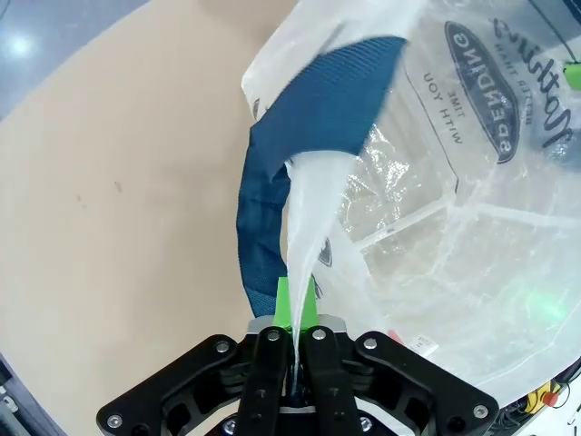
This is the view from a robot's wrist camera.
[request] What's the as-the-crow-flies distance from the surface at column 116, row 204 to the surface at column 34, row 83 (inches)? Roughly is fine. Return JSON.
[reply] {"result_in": 9}
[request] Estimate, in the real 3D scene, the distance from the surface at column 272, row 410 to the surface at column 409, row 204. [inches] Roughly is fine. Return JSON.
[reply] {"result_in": 13}
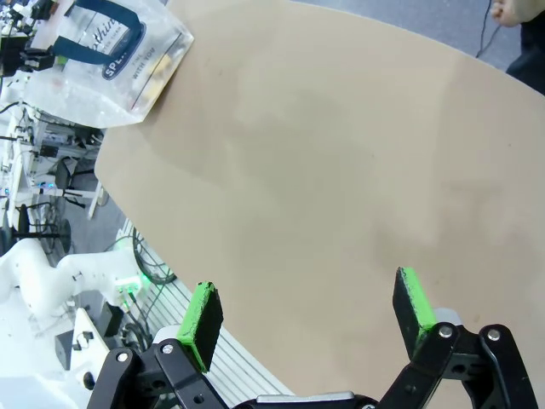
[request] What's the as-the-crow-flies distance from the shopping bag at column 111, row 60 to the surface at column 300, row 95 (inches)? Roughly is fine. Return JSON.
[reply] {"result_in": 17}
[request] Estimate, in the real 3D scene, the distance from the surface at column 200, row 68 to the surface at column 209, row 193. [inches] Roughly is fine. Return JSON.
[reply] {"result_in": 11}
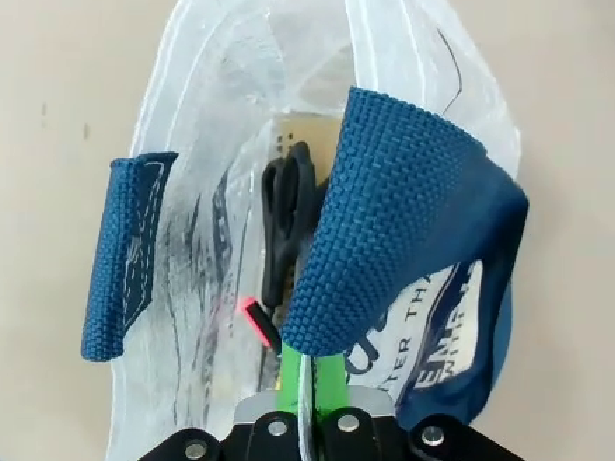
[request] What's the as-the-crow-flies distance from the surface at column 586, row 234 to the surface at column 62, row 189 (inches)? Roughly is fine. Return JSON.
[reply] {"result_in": 17}
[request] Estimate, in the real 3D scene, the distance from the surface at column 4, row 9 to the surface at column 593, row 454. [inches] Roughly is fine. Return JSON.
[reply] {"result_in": 27}
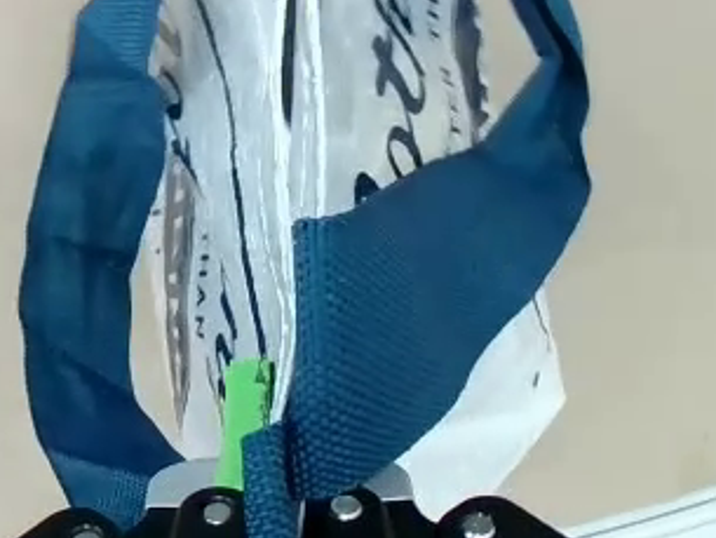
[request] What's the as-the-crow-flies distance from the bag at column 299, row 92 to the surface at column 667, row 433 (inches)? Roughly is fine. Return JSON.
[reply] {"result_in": 20}
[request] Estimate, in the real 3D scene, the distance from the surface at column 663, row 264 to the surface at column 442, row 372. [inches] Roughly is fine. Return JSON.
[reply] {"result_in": 16}
